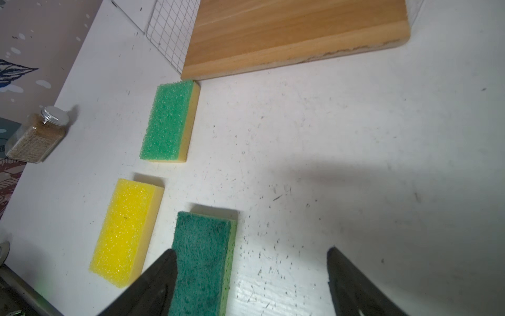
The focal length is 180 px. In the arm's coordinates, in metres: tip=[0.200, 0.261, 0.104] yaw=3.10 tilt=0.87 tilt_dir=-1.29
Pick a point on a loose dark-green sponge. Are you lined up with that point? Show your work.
Loose dark-green sponge: pixel (203, 257)
Where the gripper would land if lowered vertically: (283, 240)
Offset right in the picture ≈ -0.081 m
Offset up in the picture ≈ -0.015 m
Picture right, in the arm's axes = (cos(yaw), sin(yaw)) = (cos(3.10), sin(3.10)) = (-0.999, 0.042)
Picture up, in the arm's axes = (-sin(yaw), cos(yaw)) = (-0.042, -0.999)
Move = offset right × picture right + offset up × picture up = -0.081 × (-0.999, 0.042) + (-0.015) × (-0.042, -0.999) = (0.082, 0.012) m
Goal = tip + move = (0.200, 0.261) + (0.082, 0.012) = (0.282, 0.273) m
Length of the move = √(0.082² + 0.012²) = 0.083 m
Lined up (within 0.02 m)? 0.083 ≥ 0.02, so no
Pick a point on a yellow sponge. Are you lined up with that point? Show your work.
Yellow sponge: pixel (125, 232)
Where the gripper would land if lowered vertically: (283, 240)
Offset right in the picture ≈ -0.199 m
Offset up in the picture ≈ 0.006 m
Picture right, in the arm's axes = (cos(yaw), sin(yaw)) = (cos(3.10), sin(3.10)) = (-0.999, 0.042)
Picture up, in the arm's axes = (-sin(yaw), cos(yaw)) = (-0.042, -0.999)
Move = offset right × picture right + offset up × picture up = -0.199 × (-0.999, 0.042) + 0.006 × (-0.042, -0.999) = (0.199, -0.014) m
Goal = tip + move = (0.200, 0.261) + (0.199, -0.014) = (0.399, 0.247) m
Length of the move = √(0.199² + (-0.014)²) = 0.199 m
Lined up (within 0.02 m)? 0.199 ≥ 0.02, so no
